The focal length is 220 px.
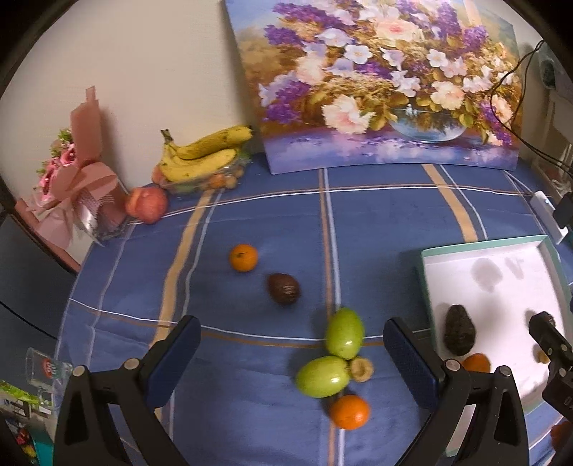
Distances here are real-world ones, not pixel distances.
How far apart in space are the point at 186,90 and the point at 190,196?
0.232 meters

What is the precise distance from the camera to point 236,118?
38.1 centimetres

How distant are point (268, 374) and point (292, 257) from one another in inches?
5.68

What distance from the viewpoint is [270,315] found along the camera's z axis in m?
0.242

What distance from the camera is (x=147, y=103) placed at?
1.066 feet

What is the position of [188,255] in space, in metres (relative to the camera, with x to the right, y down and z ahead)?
(-0.157, 0.006, 0.316)

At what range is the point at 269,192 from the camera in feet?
1.186

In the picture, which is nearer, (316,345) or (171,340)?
(171,340)

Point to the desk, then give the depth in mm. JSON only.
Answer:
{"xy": [376, 222], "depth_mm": 280}

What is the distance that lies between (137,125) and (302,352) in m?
0.569

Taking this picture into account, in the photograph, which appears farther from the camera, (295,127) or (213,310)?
(295,127)

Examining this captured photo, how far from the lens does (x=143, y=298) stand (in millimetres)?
290

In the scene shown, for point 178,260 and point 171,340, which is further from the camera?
point 178,260

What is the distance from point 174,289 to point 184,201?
21.1 centimetres

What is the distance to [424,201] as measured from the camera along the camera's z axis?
0.922 feet

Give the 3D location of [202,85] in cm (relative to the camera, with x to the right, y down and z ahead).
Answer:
(-17.0, -32.6, 31.6)

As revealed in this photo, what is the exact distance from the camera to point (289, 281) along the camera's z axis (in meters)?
0.234

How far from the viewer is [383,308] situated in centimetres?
21.8
